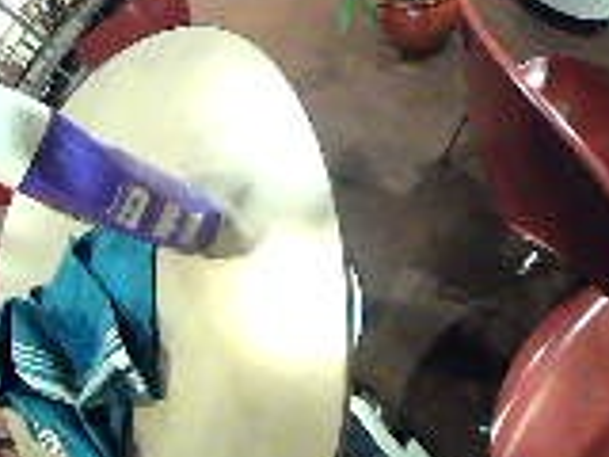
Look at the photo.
More than 30 cm between the camera and the spot at pixel (542, 344)? Answer in JSON.

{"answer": true}

Between the spot at pixel (188, 142) and the spot at pixel (420, 298), how much farther out is the latter? Measure in centimetres. Answer in JSON.

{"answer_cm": 63.3}

Depth reading at the spot at pixel (481, 356)? Measure in centimetres. Answer in JSON.

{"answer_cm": 77.9}

Distance between the spot at pixel (420, 298) and the spot at pixel (542, 344) please
Measure in centimetres. Answer in JSON.

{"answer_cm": 51.6}

Less than 70 cm between the lens and the spot at pixel (230, 36)? Answer in JSON.

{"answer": true}

which is nearer, the spot at pixel (439, 199) or the spot at pixel (150, 287)
Answer in JSON.

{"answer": "spot at pixel (150, 287)"}

How far is the spot at pixel (188, 142) away from the spot at pixel (230, 36)? Measure in centimetres. Answer in JSON.

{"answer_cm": 16.0}

Measure how far the spot at pixel (150, 287) and the spot at pixel (439, 199) are from each other. Measure in centimetres. Answer in JSON.

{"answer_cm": 98.2}

